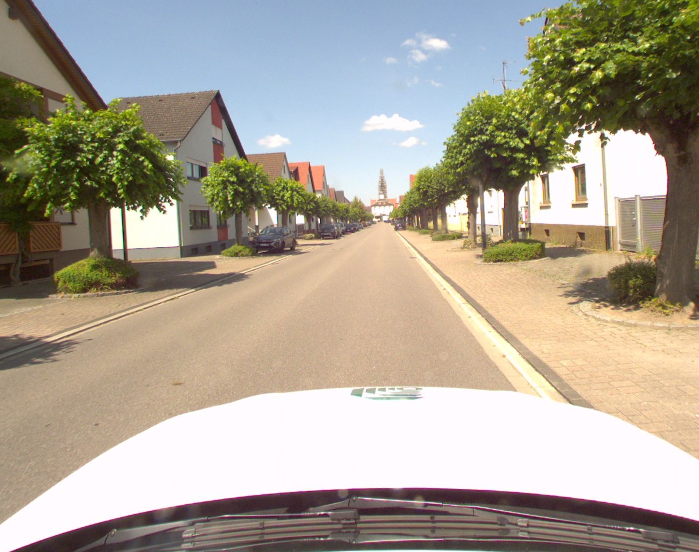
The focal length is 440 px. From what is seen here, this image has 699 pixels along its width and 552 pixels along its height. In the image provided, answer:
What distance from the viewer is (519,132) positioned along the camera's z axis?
1166 centimetres

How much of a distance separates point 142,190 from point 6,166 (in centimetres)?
375

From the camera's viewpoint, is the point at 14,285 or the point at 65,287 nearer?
the point at 65,287

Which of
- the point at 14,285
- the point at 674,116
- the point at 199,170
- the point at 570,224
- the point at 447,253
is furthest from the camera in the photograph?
the point at 199,170

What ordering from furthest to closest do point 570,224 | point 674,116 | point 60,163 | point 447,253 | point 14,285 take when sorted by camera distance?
point 447,253
point 570,224
point 14,285
point 60,163
point 674,116

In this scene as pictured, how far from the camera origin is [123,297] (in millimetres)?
11221

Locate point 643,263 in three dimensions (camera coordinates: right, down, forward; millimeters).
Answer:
(4555, -181, 6521)

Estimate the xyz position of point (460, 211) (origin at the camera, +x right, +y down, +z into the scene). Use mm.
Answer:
(11301, -6383, 43148)

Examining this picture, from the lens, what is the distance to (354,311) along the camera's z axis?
7650 mm

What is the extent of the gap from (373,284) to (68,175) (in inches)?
297

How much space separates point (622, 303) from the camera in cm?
656

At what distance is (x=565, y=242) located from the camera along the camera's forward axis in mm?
16974

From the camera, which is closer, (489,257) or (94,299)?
(94,299)

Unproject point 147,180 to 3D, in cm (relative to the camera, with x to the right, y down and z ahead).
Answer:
(-517, -247, 1157)

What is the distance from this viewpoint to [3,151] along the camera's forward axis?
1169 centimetres

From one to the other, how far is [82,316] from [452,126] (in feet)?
33.1

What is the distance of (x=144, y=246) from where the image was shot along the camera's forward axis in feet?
79.0

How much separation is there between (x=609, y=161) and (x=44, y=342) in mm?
14769

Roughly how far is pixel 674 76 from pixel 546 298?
424 cm

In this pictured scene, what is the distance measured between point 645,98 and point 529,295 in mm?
3879

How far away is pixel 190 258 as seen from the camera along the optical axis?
22.4 m

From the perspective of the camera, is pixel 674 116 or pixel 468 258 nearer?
pixel 674 116

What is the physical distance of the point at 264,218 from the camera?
44.8 meters
